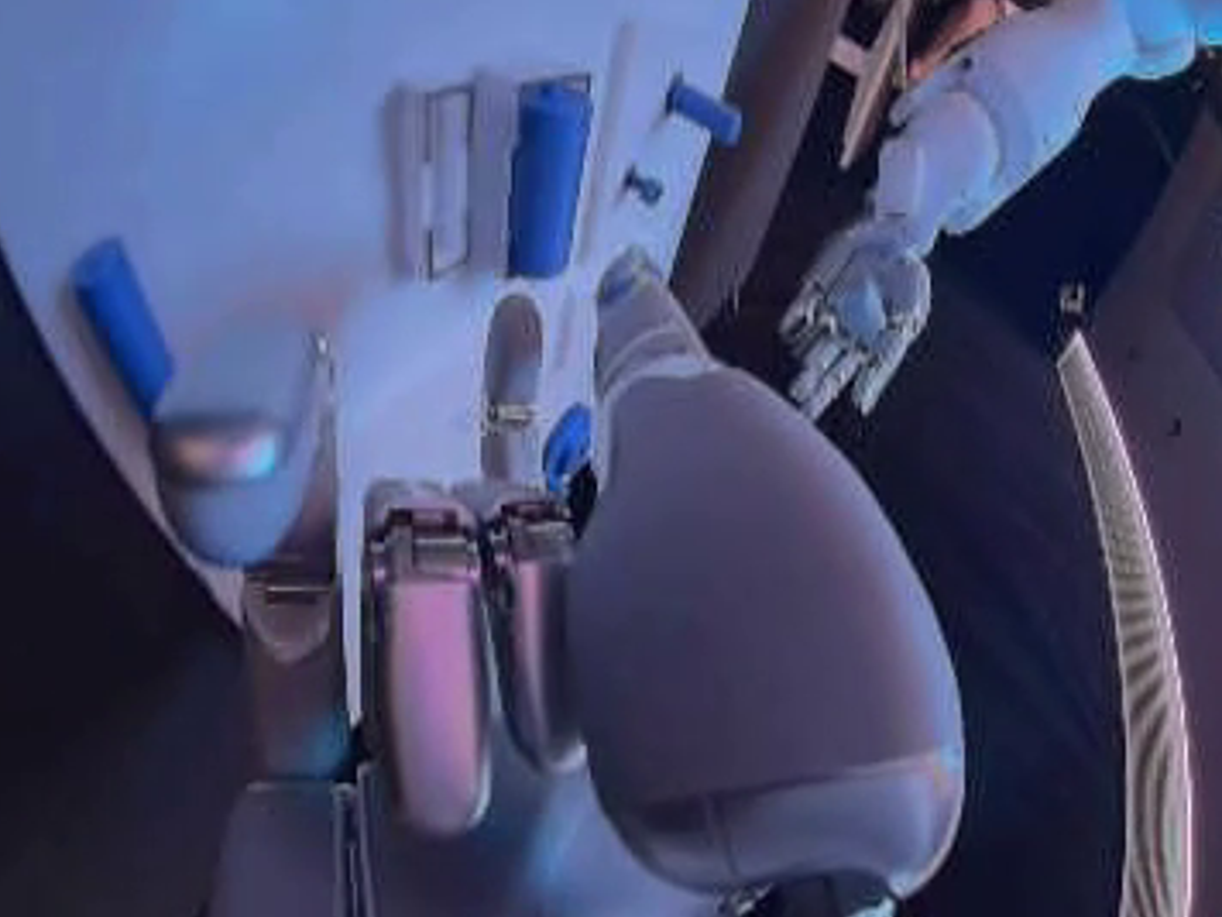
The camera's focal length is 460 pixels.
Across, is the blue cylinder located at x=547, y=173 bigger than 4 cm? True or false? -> False
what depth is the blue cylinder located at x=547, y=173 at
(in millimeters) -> 158
